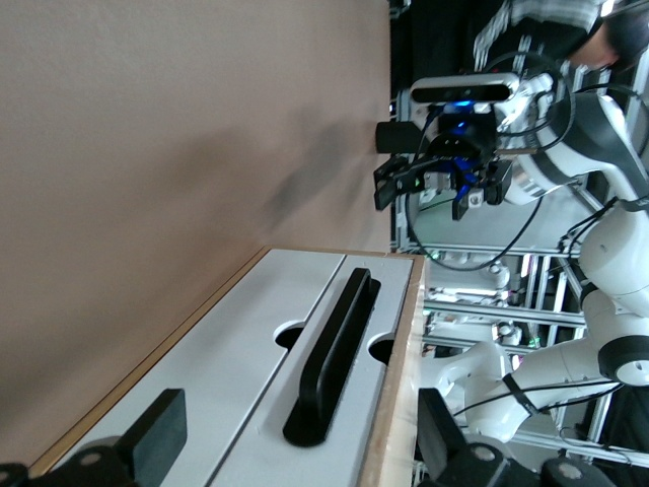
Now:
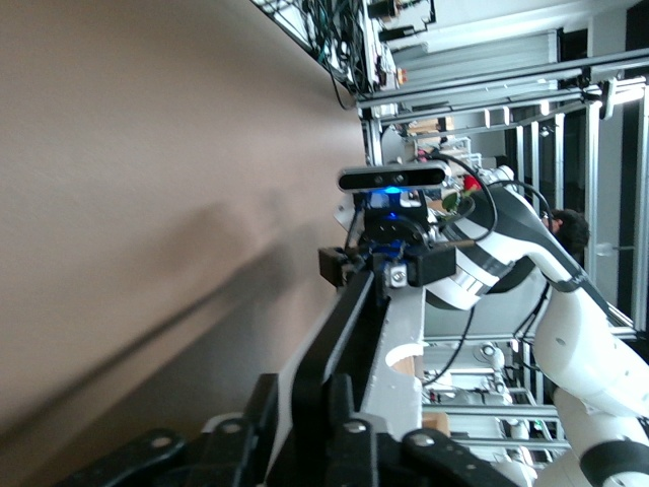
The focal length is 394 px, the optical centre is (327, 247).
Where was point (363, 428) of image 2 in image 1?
on the gripper
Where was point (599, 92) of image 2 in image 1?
out of view
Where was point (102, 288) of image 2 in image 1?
[120, 77]
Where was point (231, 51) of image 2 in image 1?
out of view
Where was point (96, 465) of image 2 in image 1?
on the gripper
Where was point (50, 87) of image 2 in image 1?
out of view
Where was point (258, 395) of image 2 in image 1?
on the gripper
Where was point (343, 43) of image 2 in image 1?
out of view
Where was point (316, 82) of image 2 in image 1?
out of view
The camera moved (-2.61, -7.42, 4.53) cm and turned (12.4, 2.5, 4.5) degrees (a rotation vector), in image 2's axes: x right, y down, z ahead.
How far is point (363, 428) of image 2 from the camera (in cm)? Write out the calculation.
Match in image 1: it moves with the camera, so can't triangulate
Depth by eye ≈ 11.7 cm
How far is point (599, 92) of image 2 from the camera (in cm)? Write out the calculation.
Match in image 1: out of view, so can't triangulate
Depth by eye ≈ 119.9 cm
